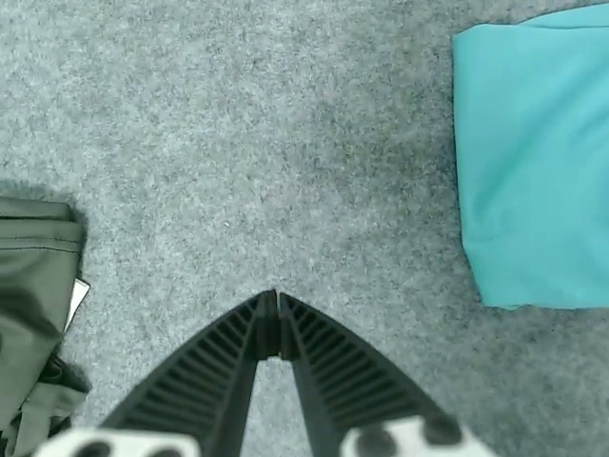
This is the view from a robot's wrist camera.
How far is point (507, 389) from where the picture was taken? 24.0 centimetres from the camera.
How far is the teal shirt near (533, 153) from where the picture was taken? 22.7 centimetres from the camera.
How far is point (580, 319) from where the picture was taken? 23.7 centimetres from the camera.
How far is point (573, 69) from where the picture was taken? 22.6 centimetres from the camera.
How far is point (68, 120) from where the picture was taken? 27.3 centimetres from the camera.
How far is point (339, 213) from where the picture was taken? 25.3 centimetres from the camera.
